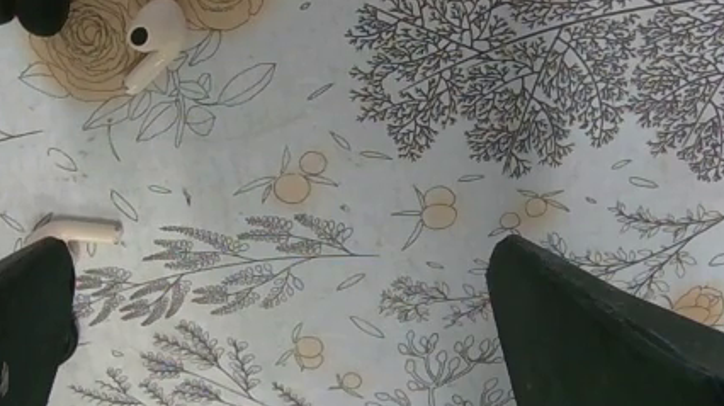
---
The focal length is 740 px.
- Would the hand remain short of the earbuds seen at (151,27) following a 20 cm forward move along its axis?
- no
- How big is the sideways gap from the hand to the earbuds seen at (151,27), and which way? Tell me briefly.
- Best guess: 3.6 cm left.
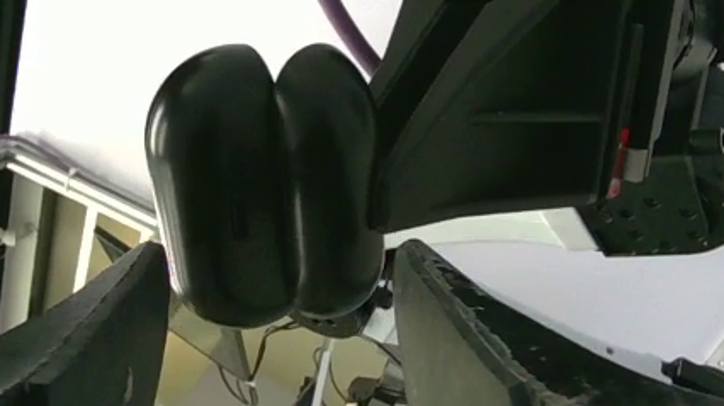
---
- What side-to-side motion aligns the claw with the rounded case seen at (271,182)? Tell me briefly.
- Roughly 0.2 cm left for the rounded case seen at (271,182).
